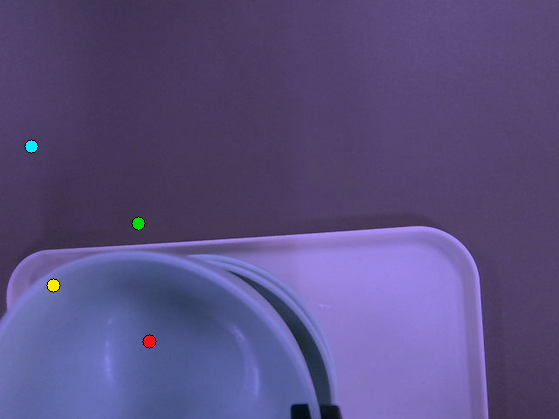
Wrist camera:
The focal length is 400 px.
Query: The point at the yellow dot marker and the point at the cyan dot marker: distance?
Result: 14.1 cm.
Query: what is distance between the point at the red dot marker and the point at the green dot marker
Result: 9.3 cm.
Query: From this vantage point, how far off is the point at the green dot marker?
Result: 27.4 cm.
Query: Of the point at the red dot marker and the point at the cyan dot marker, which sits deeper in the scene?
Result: The point at the cyan dot marker.
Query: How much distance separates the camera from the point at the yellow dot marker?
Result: 19.0 cm.
